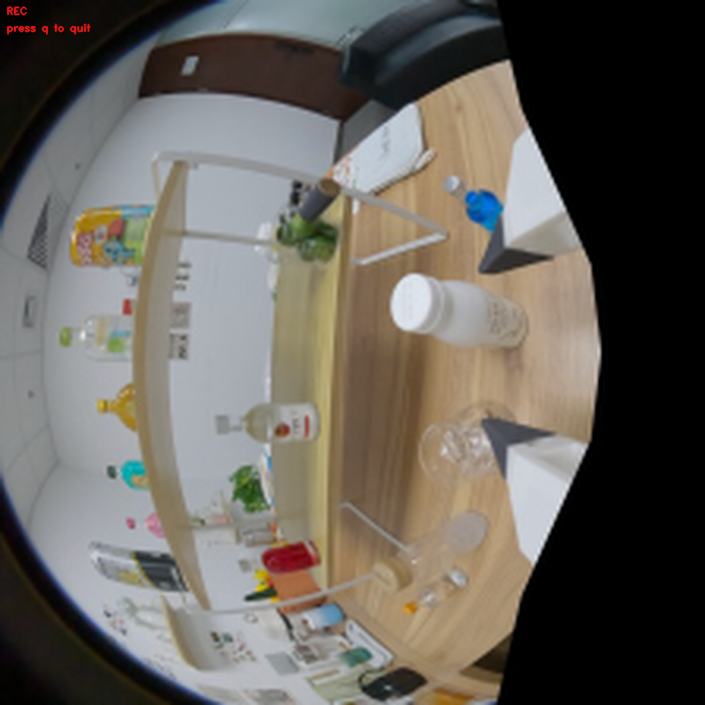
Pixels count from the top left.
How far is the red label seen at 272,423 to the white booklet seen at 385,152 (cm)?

48.4cm.

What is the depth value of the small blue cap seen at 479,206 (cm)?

22.1cm.

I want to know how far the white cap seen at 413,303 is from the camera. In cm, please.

17.2cm.

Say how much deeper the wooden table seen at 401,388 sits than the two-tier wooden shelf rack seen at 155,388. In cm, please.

19.2cm.

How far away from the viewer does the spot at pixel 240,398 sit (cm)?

193.2cm.

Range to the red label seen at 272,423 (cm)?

23.3cm.

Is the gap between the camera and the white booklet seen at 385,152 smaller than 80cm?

Yes.

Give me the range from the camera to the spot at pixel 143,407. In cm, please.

15.7cm.

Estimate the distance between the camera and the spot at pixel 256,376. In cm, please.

199.6cm.

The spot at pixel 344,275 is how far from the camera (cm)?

24.6cm.

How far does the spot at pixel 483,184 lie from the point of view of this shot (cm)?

27.1cm.

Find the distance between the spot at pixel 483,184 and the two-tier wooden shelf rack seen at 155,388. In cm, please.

43.3cm.

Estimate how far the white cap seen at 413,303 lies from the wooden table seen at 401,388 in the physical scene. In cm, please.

24.4cm.

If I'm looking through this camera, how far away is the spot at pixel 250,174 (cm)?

182.2cm.

